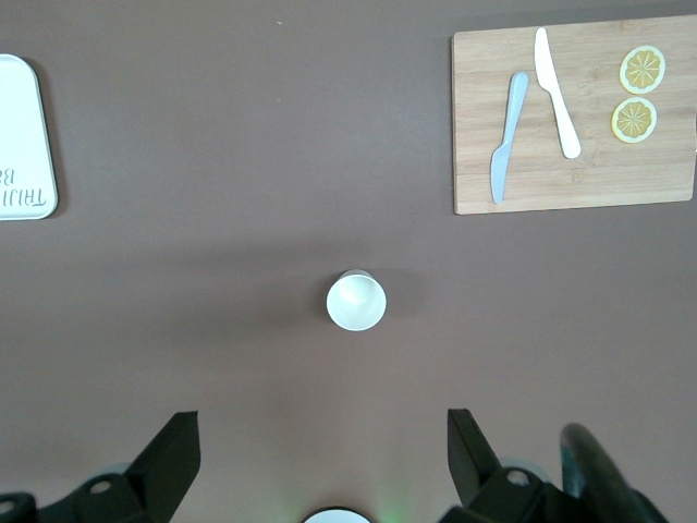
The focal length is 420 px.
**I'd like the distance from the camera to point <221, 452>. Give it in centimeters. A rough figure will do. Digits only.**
68

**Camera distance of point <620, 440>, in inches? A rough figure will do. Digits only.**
27

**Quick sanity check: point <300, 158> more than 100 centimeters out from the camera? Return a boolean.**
False

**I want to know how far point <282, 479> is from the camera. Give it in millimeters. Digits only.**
693

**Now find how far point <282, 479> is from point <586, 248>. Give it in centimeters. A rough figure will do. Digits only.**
60

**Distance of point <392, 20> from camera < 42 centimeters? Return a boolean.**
False

